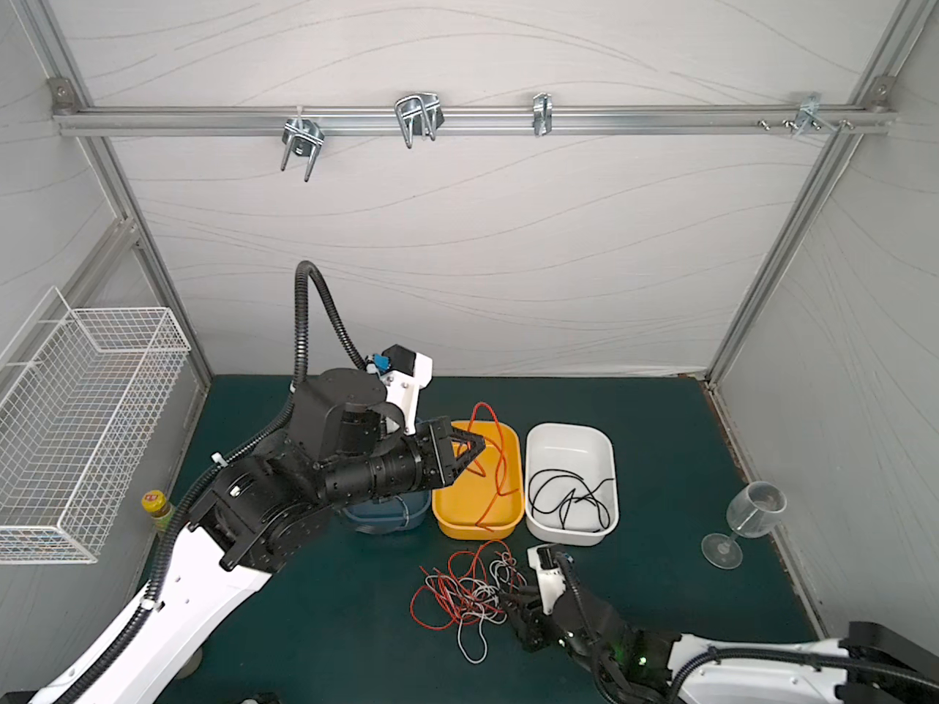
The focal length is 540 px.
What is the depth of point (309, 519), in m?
0.41
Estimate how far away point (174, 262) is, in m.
1.02
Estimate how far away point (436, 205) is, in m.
0.94
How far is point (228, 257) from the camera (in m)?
1.02
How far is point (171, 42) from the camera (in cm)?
76.6
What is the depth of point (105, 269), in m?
0.85
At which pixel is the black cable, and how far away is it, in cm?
(596, 501), 102.3 cm
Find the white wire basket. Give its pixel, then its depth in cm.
(31, 466), 68.5 cm
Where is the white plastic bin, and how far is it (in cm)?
(571, 481), 106.7 cm
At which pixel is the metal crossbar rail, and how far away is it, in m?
(285, 121), 0.787 m
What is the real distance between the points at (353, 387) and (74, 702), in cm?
29.7
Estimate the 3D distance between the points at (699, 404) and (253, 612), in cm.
108.6
